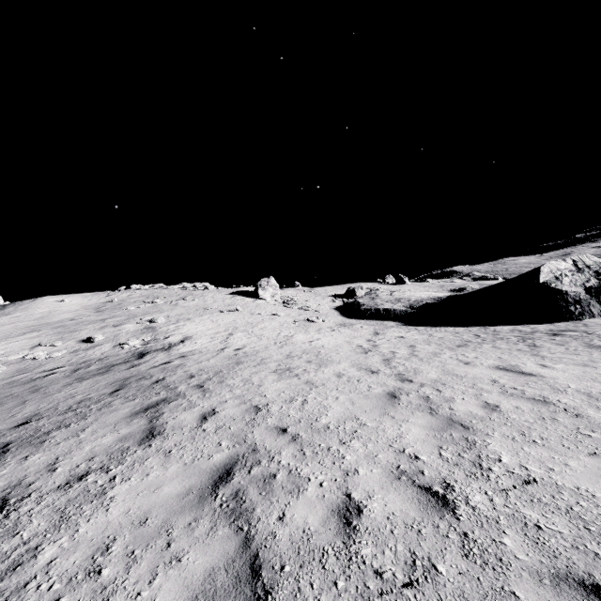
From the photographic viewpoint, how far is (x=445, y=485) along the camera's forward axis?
145 inches

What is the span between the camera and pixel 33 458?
18.0ft

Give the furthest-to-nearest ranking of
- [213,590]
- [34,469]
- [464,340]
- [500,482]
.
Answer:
1. [464,340]
2. [34,469]
3. [500,482]
4. [213,590]

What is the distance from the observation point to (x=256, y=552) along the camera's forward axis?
3.03 m

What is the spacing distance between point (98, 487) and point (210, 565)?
101 inches

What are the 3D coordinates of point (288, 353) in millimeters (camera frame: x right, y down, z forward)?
(-516, 2334, 13219)

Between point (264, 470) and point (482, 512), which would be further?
point (264, 470)

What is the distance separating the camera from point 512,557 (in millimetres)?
2668

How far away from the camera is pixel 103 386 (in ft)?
33.2

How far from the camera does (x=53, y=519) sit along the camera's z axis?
3.83m

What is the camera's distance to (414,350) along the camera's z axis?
41.9ft

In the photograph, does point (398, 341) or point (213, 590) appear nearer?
point (213, 590)

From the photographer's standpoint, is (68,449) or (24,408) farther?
(24,408)

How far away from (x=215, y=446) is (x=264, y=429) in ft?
2.98

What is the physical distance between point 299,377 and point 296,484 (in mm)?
5208

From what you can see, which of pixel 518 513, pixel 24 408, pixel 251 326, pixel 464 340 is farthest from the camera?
pixel 251 326

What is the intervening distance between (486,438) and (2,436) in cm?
994

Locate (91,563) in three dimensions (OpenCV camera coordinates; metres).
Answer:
(-2.16, 2.73, 3.11)

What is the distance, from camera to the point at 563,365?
8.69 m

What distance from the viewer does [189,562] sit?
9.87ft

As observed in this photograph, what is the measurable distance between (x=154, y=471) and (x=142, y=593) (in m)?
2.08

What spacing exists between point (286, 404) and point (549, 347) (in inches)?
457

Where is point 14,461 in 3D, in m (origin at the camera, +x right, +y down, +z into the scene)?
(-5.20, 2.93, 5.46)
